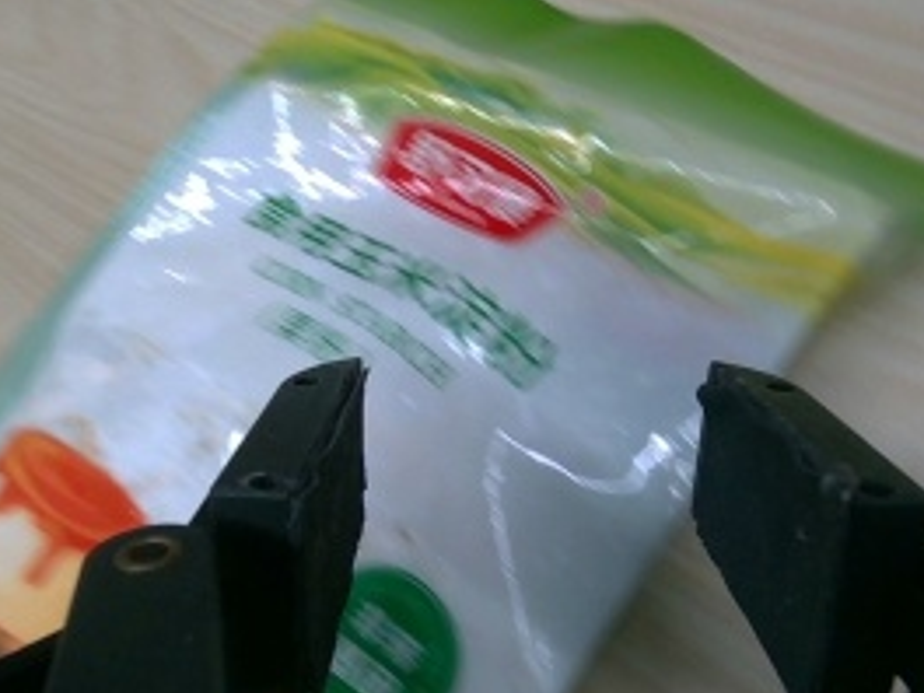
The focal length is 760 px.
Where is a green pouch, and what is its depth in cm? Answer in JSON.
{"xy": [418, 400], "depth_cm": 13.0}
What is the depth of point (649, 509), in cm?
12.9
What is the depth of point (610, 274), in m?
0.139
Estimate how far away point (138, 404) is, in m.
0.130
